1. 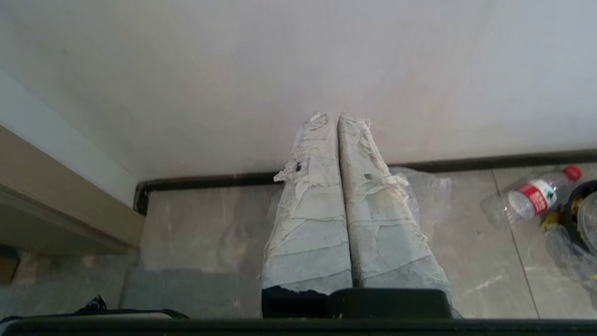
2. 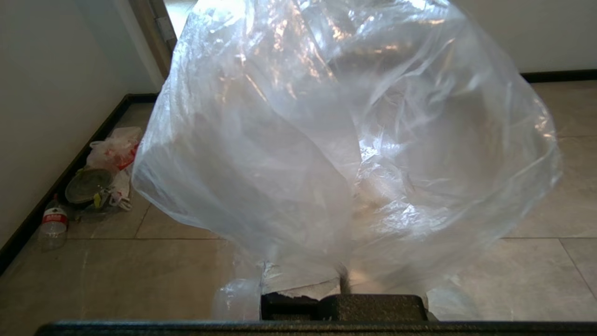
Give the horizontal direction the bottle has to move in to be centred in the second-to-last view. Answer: Left
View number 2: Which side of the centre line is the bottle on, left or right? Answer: Left
